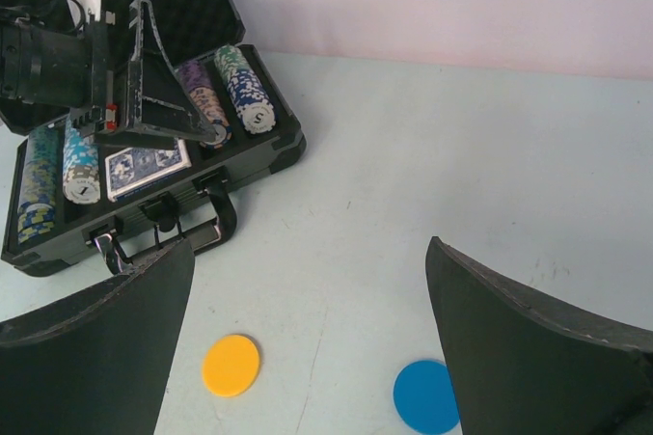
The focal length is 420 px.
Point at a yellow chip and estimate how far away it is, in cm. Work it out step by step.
Pixel: (231, 364)
Endpoints: (208, 389), (254, 343)
Size in the image = sqrt((254 - 208)^2 + (389 - 343)^2) = 65 px
Real size: about 5.1 cm
Distance from the camera = focal length * real size / size in the image = 420 * 5.1 / 65 = 33.0 cm
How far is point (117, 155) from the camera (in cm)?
46.1
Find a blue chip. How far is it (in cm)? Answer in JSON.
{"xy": [426, 395], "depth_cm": 29.9}
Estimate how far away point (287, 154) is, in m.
0.45
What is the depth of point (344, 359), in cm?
33.0
